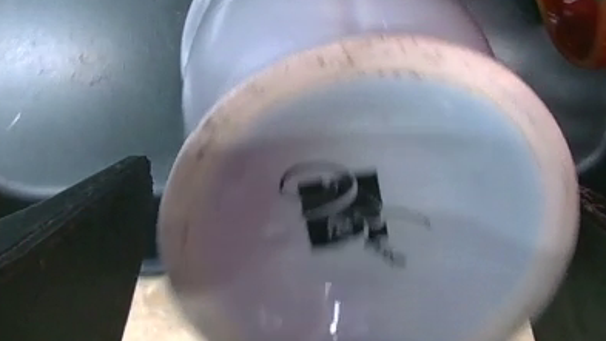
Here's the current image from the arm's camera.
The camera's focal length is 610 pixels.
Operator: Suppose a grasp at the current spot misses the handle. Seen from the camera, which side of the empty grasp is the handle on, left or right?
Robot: Right.
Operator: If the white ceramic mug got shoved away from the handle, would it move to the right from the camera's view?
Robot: No.
